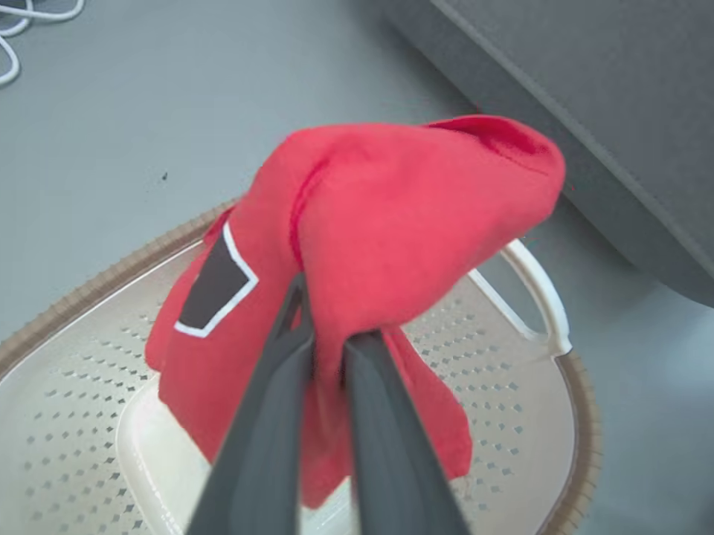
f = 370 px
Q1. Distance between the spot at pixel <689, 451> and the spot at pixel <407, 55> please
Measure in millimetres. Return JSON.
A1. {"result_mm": 554}

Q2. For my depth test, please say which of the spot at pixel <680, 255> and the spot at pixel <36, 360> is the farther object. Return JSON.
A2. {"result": "spot at pixel <680, 255>"}

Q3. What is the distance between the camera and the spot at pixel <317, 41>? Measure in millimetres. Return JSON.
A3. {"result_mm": 464}

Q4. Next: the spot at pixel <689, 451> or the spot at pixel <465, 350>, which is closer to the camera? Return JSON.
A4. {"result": "spot at pixel <465, 350>"}

